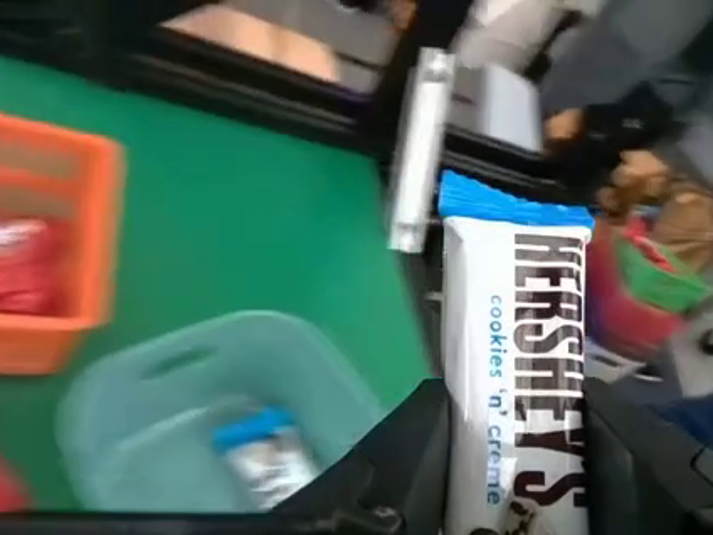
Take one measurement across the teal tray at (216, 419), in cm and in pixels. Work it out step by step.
True size ≈ 12.2 cm
Opposite edges: (66, 471), (351, 370)
Apparent size = √((351 - 66)² + (471 - 370)²) = 302 px
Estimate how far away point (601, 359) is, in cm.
87.4
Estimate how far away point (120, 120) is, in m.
0.35
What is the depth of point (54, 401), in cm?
23.2
